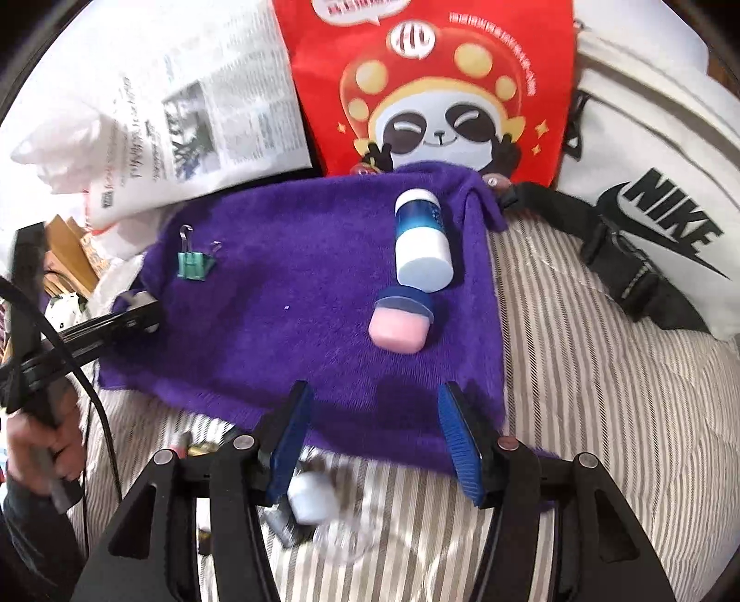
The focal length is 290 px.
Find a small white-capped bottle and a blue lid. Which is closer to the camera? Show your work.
Small white-capped bottle: pixel (309, 500), depth: about 11.2 cm
Blue lid: pixel (405, 296), depth: about 16.5 cm
Depths: 11.2 < 16.5
Closer to the camera: small white-capped bottle
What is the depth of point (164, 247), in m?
0.247
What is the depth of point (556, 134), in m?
0.169
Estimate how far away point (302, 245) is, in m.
0.236
